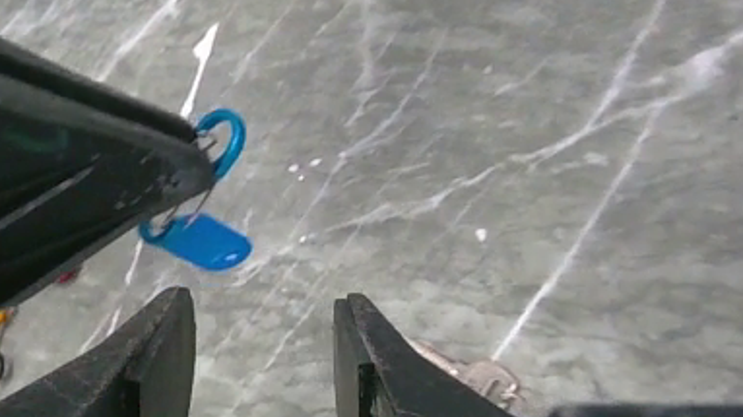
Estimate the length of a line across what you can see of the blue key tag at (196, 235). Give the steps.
Actual size ≈ 1.8 cm
Edges: (185, 260), (206, 215)
Size in pixels = √((206 - 185)² + (260 - 215)²) = 50 px
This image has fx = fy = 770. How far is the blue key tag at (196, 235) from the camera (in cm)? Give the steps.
Depth = focal length · actual size / size in pixels = 770 · 1.8 / 50 = 27.7 cm
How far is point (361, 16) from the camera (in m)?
0.369
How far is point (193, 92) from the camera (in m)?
0.395
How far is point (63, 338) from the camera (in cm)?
38.0
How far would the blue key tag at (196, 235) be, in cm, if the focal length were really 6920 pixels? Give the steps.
Depth = focal length · actual size / size in pixels = 6920 · 1.8 / 50 = 249.1 cm
